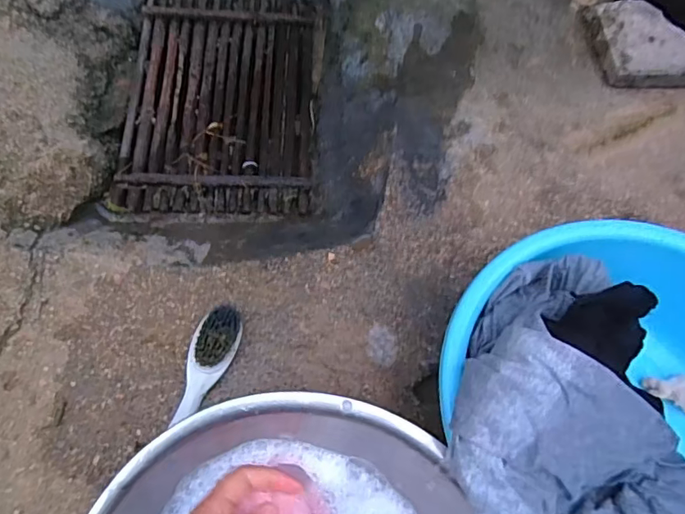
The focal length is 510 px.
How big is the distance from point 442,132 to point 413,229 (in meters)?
0.155

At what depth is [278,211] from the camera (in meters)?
0.719

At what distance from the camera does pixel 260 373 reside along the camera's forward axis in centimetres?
56.3

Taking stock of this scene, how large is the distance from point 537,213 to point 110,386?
0.554 meters

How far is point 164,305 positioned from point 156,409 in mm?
118

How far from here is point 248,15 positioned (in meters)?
0.836

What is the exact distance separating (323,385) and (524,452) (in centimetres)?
22.1

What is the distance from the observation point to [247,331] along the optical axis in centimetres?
58.1

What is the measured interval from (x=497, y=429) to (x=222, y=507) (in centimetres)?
21.2

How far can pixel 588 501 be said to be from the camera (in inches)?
20.03

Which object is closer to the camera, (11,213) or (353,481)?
(353,481)

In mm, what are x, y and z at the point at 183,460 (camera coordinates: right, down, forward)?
(-150, 189, 459)

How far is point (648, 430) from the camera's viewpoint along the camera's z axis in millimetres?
424

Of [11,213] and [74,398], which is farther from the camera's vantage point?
[11,213]

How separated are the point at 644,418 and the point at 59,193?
67.4 cm

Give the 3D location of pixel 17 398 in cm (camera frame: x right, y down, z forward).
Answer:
(-34.7, 15.0, 50.4)

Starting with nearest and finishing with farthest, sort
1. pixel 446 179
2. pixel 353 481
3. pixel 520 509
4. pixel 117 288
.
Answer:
1. pixel 520 509
2. pixel 353 481
3. pixel 117 288
4. pixel 446 179

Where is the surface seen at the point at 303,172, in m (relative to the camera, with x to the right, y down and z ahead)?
(-0.060, -0.123, 0.741)

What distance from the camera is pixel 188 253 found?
626 millimetres

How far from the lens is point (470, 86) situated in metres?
0.748

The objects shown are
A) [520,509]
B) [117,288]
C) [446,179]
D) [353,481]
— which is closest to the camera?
[520,509]

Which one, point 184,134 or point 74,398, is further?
point 184,134

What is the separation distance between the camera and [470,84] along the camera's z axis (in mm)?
748
